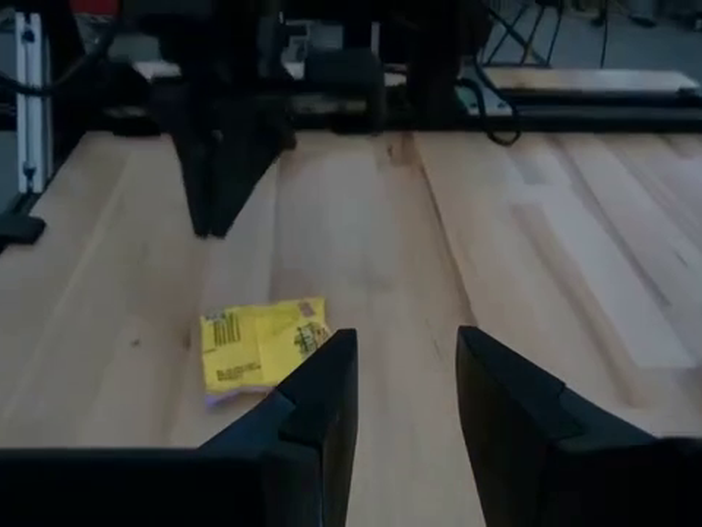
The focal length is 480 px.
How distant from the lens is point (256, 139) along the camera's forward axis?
27.5 centimetres

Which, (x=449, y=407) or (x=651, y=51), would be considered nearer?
(x=449, y=407)

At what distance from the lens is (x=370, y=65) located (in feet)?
0.811

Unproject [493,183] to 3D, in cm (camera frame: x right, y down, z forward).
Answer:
(13.3, -7.4, 44.3)

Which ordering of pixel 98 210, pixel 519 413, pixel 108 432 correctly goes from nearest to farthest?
pixel 519 413 → pixel 108 432 → pixel 98 210

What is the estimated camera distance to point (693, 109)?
55.4 centimetres

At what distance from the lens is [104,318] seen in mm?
305

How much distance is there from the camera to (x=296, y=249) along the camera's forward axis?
0.362m

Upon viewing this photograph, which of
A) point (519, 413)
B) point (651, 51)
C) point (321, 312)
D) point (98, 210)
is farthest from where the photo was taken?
point (651, 51)

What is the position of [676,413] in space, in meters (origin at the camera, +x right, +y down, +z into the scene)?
(0.188, 0.087, 0.271)

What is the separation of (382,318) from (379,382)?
0.164ft

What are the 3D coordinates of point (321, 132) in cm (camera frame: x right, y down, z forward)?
(-3.2, -13.7, 50.1)

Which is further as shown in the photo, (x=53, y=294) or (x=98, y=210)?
(x=98, y=210)

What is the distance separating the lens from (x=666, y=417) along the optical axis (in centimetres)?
26.9

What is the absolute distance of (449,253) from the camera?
14.41 inches

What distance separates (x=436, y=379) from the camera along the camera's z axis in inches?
11.10

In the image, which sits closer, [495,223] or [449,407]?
[449,407]

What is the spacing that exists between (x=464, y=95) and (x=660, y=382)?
352 mm

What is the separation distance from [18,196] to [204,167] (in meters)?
0.235

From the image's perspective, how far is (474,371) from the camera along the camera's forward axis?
0.286ft

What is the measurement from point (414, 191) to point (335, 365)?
35.9cm

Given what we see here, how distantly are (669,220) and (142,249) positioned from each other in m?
0.440

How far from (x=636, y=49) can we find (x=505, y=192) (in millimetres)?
3658
